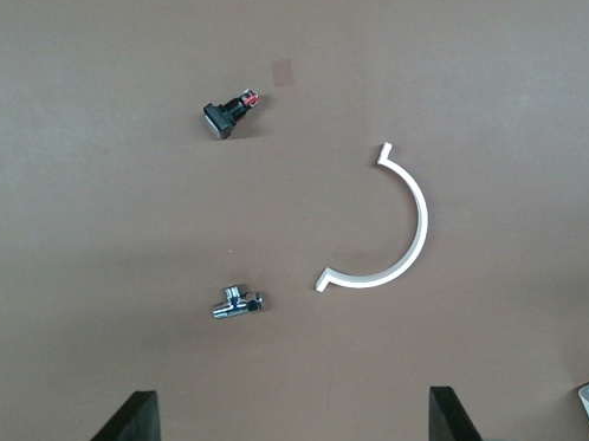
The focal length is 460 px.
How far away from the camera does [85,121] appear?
1.870 feet

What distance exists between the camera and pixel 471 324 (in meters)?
0.565

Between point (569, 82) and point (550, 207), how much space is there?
5.93 inches

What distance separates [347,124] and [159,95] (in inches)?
8.96

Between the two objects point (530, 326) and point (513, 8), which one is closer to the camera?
point (513, 8)

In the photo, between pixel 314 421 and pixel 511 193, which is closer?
pixel 511 193

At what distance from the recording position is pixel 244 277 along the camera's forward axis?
0.578 metres

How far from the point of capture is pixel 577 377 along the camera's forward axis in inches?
22.19

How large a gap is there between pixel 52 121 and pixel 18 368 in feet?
1.056

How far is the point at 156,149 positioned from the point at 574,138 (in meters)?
0.506

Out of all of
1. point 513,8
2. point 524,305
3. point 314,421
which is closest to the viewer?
point 513,8

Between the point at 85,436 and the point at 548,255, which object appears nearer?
the point at 548,255

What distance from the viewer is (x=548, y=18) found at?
51.8 cm

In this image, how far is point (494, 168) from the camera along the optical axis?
21.30 inches

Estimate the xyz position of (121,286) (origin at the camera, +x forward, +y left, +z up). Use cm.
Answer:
(59.1, 21.8, -8.4)

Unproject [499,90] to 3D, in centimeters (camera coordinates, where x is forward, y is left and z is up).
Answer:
(53.0, -24.4, 15.5)

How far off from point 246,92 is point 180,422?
0.430 m

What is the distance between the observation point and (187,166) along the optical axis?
56.7cm

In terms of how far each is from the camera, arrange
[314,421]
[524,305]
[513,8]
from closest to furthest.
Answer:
[513,8] → [524,305] → [314,421]

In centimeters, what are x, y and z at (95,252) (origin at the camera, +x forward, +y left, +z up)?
(58.8, 24.8, -4.0)

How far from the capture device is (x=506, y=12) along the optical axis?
520mm

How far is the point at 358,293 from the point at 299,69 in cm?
28.2

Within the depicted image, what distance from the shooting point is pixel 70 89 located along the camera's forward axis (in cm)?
56.7
